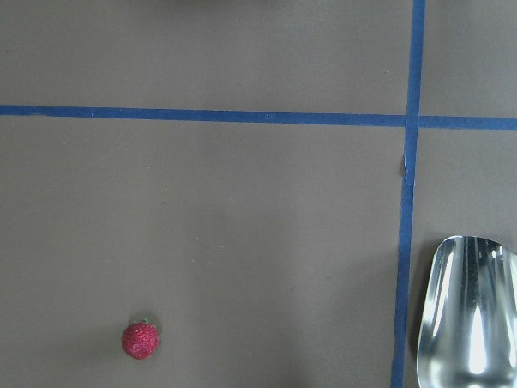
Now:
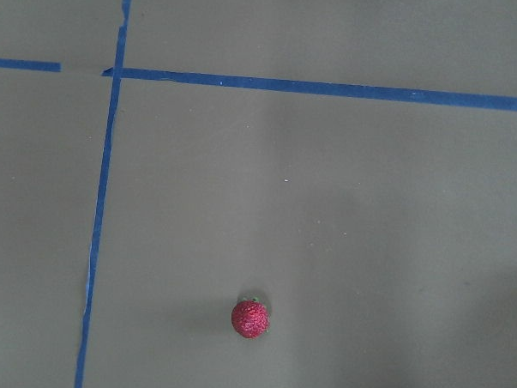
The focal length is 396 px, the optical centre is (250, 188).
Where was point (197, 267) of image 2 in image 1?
[85, 297]
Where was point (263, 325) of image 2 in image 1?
[152, 344]
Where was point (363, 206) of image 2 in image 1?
[235, 220]
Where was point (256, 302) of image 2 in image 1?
[145, 323]
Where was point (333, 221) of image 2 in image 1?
[209, 237]
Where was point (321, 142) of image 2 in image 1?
[191, 164]
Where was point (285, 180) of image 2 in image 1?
[163, 203]
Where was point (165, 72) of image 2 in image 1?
[36, 107]
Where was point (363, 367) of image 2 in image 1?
[250, 369]
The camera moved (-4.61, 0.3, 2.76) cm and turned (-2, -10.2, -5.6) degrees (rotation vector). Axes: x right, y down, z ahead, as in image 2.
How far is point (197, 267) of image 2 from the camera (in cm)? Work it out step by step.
In image 1: (85, 297)
Lens distortion: small
With the camera's turn undone = (85, 297) rotated by (2, 10.2, 5.6) degrees = (155, 264)
Parallax in x = 155 - 197 = -42 px
Pixels from centre = 155 - 250 = -95 px
Depth = (focal length · move right - pixels from centre · move ahead) / parallax = (396 · (-4.61) - (-95) · 2.76) / (-42) = (-1825.56 - (-262.2)) / (-42) = -1563.36 / (-42) = 37.2 cm
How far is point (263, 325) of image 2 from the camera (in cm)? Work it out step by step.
In image 1: (152, 344)
Lens distortion: small
With the camera's turn undone = (152, 344) rotated by (2, 10.2, 5.6) degrees = (212, 317)
Parallax in x = 212 - 263 = -51 px
Pixels from centre = 212 - 250 = -38 px
Depth = (focal length · move right - pixels from centre · move ahead) / parallax = (396 · (-4.61) - (-38) · 2.76) / (-51) = (-1825.56 - (-104.88)) / (-51) = -1720.68 / (-51) = 33.7 cm
